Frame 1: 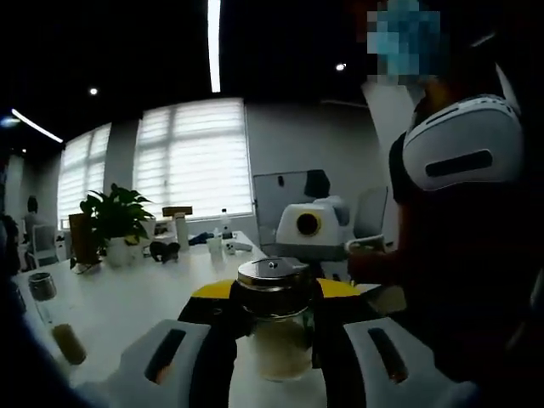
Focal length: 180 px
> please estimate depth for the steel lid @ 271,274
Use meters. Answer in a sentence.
The distance between the lens and the steel lid @ 271,274 is 0.10 m.
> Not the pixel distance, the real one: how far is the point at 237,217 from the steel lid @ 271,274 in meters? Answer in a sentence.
The Euclidean distance from the point at 237,217 to the steel lid @ 271,274 measures 2.11 m.
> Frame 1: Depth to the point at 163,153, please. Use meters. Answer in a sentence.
The distance between the lens and the point at 163,153 is 2.05 m.
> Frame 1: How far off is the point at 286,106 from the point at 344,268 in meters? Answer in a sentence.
The distance from the point at 344,268 to the point at 286,106 is 2.69 m.
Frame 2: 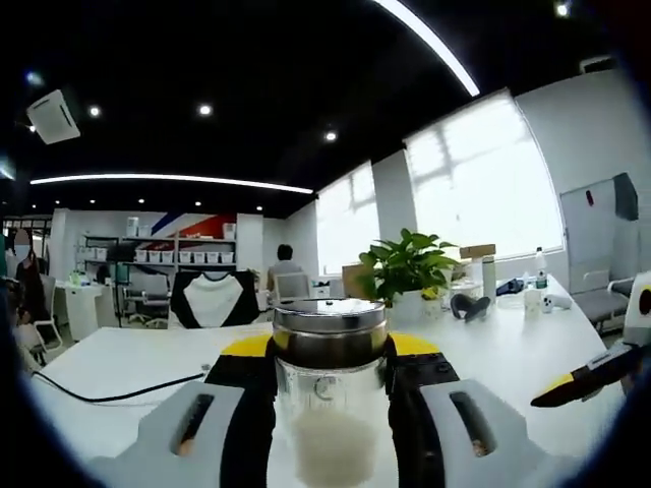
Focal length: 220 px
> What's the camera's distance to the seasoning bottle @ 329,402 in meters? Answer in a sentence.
The range from the camera to the seasoning bottle @ 329,402 is 0.07 m.
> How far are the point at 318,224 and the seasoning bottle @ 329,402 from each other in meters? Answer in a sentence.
Taking depth into account, the point at 318,224 and the seasoning bottle @ 329,402 are 4.38 m apart.
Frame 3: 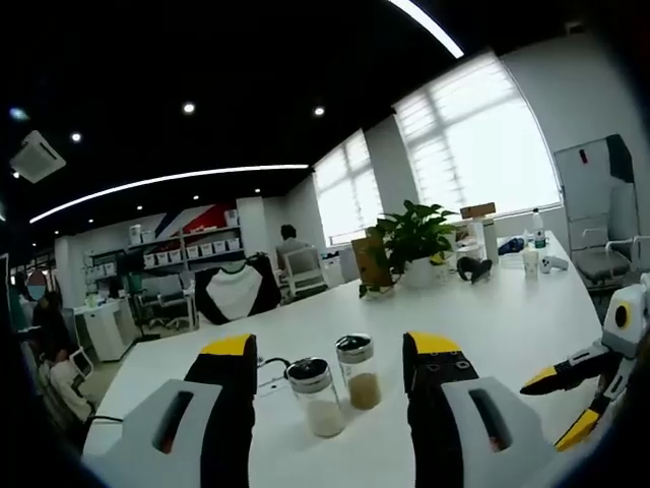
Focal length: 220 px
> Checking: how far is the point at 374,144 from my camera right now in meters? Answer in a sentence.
The camera is separated from the point at 374,144 by 2.88 m.
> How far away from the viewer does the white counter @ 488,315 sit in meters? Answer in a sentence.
In camera coordinates, the white counter @ 488,315 has a depth of 0.42 m.
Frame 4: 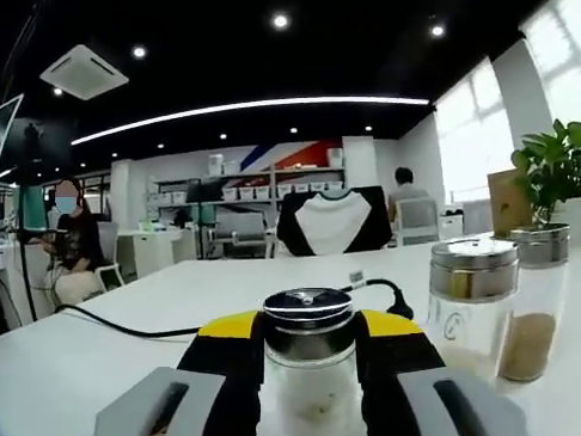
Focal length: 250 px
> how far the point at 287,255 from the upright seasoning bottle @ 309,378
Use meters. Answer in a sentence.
The straight-line distance between the point at 287,255 and the upright seasoning bottle @ 309,378 is 0.93 m.
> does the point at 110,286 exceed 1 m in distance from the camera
yes
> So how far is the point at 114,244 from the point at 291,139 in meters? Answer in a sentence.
The actual distance between the point at 114,244 and the point at 291,139 is close to 4.20 m.
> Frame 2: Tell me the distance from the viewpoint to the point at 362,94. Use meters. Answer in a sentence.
The point at 362,94 sits 2.08 m from the camera.
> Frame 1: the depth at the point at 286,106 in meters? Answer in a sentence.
Along the camera's viewing axis, the point at 286,106 is 2.40 m out.
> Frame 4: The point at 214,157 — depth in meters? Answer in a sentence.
The point at 214,157 sits 4.98 m from the camera.
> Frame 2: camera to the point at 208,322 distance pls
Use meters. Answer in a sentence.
Measured from the camera, the point at 208,322 is 0.82 m away.
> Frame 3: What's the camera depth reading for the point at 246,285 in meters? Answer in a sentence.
The range from the camera to the point at 246,285 is 1.02 m.
